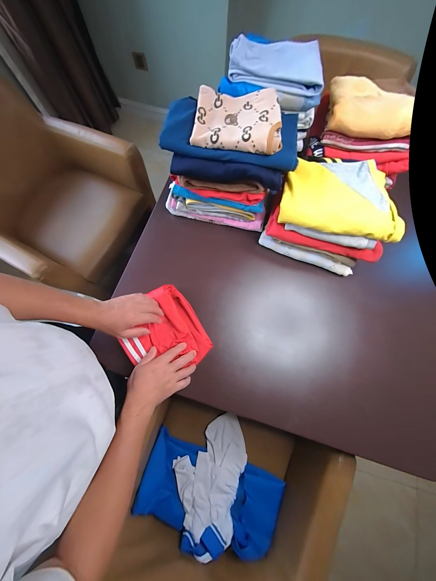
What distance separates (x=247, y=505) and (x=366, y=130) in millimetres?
1198

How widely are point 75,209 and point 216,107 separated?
92.5 cm

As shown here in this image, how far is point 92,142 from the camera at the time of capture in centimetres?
95.7

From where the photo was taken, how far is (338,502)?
1.916ft

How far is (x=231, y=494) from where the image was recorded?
732mm

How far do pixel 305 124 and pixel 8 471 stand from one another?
2.723ft

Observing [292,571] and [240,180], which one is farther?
[292,571]

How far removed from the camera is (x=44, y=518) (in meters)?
0.22

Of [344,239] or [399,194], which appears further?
[399,194]

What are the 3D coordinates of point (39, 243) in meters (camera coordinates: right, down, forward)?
(-0.849, -0.225, 0.979)

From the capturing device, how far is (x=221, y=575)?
25.22 inches

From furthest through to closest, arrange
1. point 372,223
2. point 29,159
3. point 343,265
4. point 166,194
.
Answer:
1. point 29,159
2. point 166,194
3. point 343,265
4. point 372,223

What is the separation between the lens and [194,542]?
69.0cm

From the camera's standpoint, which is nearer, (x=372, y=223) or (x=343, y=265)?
(x=372, y=223)

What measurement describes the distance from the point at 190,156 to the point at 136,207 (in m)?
0.77

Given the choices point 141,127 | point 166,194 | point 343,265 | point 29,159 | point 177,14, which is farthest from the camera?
point 141,127

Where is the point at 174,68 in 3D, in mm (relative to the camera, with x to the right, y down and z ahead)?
(-324, -1664, 1545)

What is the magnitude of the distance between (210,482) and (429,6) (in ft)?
6.52

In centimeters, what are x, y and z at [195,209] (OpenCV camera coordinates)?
(-6.9, -24.5, 62.6)

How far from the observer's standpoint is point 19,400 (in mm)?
210

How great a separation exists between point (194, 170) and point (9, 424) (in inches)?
20.84

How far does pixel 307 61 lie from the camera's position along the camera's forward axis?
20.05 inches

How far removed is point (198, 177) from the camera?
51.0 cm
